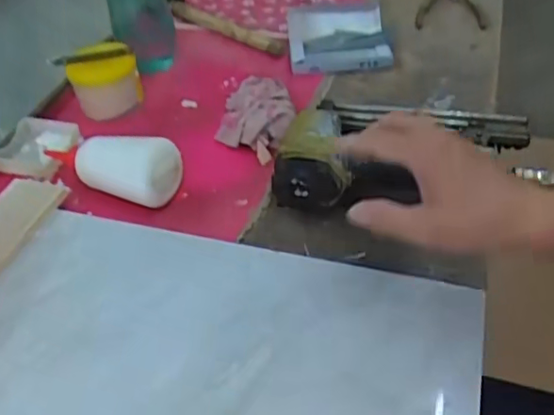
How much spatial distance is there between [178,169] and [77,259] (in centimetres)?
12.7

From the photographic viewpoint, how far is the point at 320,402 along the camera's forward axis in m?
0.39

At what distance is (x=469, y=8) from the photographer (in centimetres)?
80.7

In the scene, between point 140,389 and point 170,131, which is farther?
point 170,131

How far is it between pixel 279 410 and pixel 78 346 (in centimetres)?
16.0

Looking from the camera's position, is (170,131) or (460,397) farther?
(170,131)

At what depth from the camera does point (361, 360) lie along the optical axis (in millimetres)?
411

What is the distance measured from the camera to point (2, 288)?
18.62 inches

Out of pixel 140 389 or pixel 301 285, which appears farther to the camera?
pixel 301 285

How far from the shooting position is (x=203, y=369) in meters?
0.42

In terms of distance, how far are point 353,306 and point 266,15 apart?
55.4cm

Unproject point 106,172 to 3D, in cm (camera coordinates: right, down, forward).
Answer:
(-16.2, -3.4, 54.8)

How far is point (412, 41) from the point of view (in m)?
0.76

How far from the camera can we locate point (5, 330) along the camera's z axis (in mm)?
441

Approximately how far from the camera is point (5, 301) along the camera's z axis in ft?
1.52

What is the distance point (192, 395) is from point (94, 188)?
26.3 centimetres

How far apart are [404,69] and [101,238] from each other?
427 millimetres

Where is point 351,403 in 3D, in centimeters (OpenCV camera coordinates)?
(5.0, 13.1, 38.7)

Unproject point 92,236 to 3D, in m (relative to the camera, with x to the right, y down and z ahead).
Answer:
(-0.164, 0.026, 0.514)

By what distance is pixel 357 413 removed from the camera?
0.38 meters

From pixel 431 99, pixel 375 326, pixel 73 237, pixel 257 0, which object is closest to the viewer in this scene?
pixel 375 326

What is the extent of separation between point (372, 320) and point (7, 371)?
0.27 metres

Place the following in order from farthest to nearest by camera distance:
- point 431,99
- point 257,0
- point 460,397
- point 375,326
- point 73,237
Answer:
point 257,0 > point 431,99 > point 73,237 > point 375,326 > point 460,397
